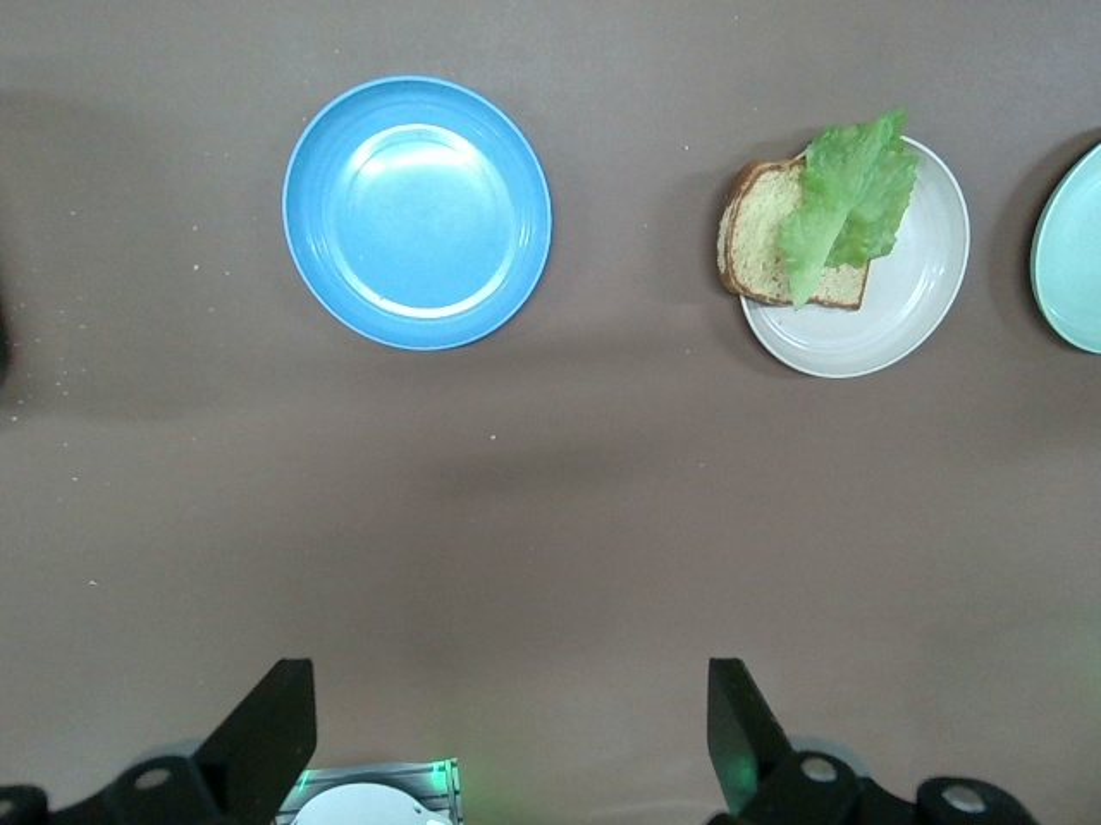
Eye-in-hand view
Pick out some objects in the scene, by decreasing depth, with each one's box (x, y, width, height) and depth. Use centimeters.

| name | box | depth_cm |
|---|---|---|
| white plate | [741, 138, 229, 240] | 57.2 |
| blue plate | [284, 76, 268, 275] | 51.4 |
| bread slice | [717, 158, 152, 151] | 49.3 |
| green lettuce leaf | [779, 108, 138, 200] | 49.2 |

